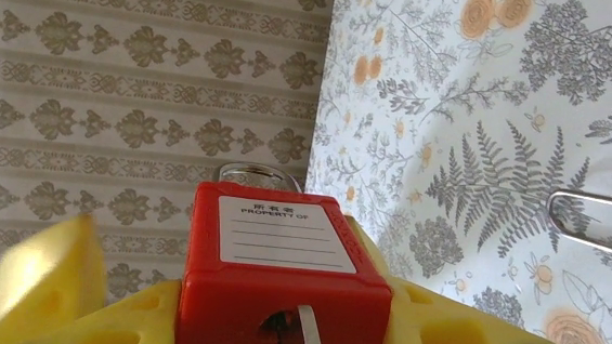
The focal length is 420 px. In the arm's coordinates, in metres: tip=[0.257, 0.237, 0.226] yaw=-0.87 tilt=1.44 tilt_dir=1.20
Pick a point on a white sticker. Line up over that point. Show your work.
White sticker: pixel (262, 232)
Spot straight below the gripper: (277, 303)
Error right in the image ≈ 0.012 m, ignoring height (the point only appears left of the landing spot because of the viewpoint)
Error up in the image ≈ 0.011 m
Image right, in the arm's axes = (cos(yaw), sin(yaw)) = (cos(-0.87), sin(-0.87)) = (0.645, -0.764)
Image up, in the arm's axes = (-sin(yaw), cos(yaw)) = (0.764, 0.645)
Move = error right * image right + error up * image up = 0.012 * (0.645, -0.764) + 0.011 * (0.764, 0.645) = (0.016, -0.002) m
Target = tip + move = (0.257, 0.237) + (0.016, -0.002) = (0.273, 0.235) m
Distance to move = sqrt(0.016^2 + (-0.002)^2) = 0.016 m
Lined up to begin with (within 0.02 m)? 0.016 < 0.02, so yes
